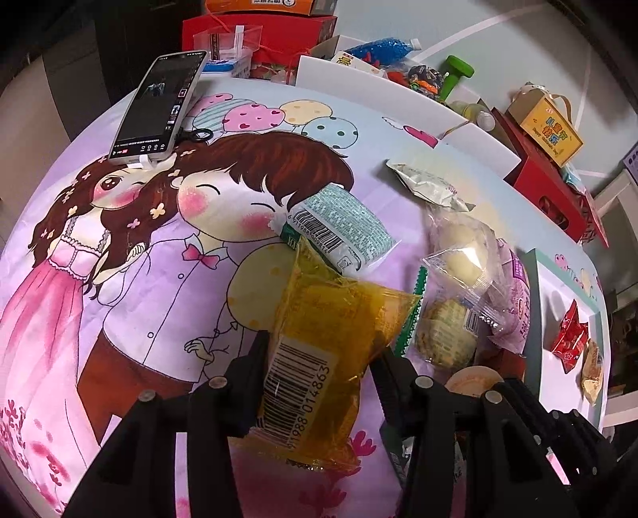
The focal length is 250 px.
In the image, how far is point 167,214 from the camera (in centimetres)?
15.5

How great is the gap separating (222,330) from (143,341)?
5.6cm

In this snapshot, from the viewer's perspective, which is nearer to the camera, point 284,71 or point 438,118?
point 438,118

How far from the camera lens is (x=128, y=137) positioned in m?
0.162

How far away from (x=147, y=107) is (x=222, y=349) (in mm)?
255

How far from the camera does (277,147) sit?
205 millimetres

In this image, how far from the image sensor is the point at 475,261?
0.511ft

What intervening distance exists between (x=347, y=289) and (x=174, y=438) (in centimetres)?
9.0

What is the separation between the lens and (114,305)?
126mm

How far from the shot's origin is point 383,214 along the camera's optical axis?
19.9 centimetres

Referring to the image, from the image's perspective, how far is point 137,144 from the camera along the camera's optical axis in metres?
0.164

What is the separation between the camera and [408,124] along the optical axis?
283 millimetres

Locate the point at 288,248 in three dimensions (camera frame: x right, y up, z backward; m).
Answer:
(-0.020, 0.018, -0.165)

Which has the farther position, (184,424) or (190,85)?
(190,85)

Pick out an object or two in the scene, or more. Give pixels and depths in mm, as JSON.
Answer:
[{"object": "yellow packet", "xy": [319, 359], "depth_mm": 90}]

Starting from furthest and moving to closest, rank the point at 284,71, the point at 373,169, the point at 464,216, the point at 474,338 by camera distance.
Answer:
1. the point at 284,71
2. the point at 373,169
3. the point at 464,216
4. the point at 474,338

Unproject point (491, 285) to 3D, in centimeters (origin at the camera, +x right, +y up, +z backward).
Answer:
(13.4, -0.9, -15.6)

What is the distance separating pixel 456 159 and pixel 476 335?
0.815 feet
